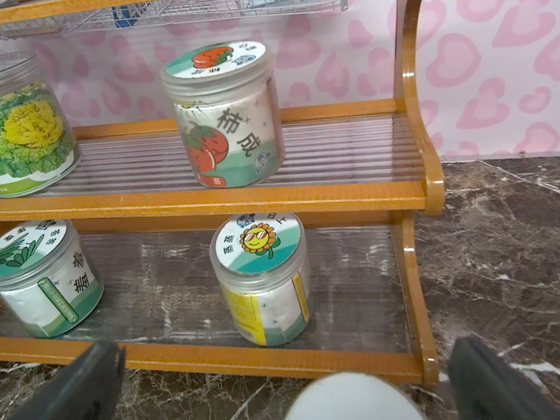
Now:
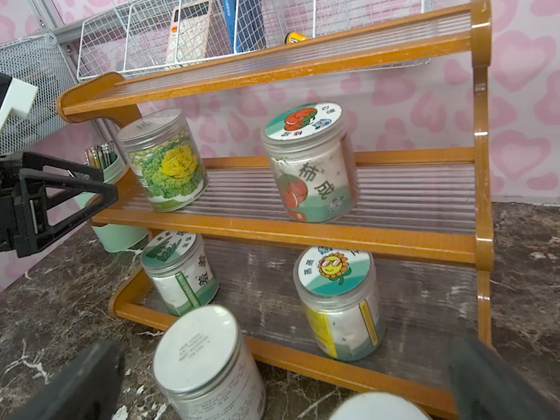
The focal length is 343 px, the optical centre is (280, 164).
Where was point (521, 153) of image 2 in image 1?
hidden
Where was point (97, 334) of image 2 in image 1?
out of view
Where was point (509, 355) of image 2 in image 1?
[432, 303]
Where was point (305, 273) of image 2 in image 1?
[224, 252]
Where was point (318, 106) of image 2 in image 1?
[233, 44]
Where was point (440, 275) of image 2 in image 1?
[357, 237]
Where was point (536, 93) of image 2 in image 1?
[428, 56]
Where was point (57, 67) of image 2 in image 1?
out of view
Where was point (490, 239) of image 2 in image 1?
[441, 179]
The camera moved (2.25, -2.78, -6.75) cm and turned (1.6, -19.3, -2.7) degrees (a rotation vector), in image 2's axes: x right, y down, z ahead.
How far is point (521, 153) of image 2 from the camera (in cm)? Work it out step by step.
Same point in image 1: hidden, so can't triangulate
Depth ≈ 50.3 cm
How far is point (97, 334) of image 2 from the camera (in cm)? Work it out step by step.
Same point in image 1: out of view, so can't triangulate
Depth ≈ 52.0 cm
